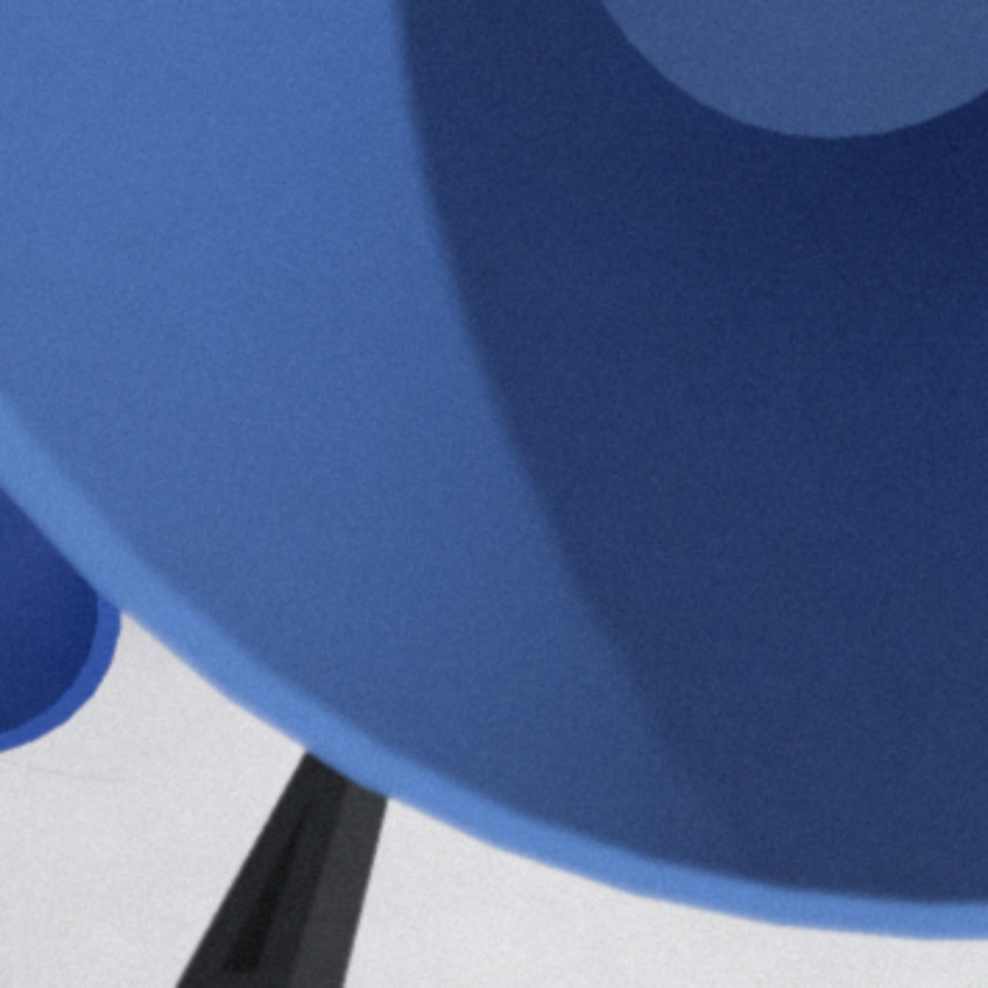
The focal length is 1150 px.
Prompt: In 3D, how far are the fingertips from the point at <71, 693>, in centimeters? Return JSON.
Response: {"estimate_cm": 10.0}

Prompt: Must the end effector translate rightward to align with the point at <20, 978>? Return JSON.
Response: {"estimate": false}

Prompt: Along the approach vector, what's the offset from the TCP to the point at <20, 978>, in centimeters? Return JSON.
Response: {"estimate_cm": 5.0}

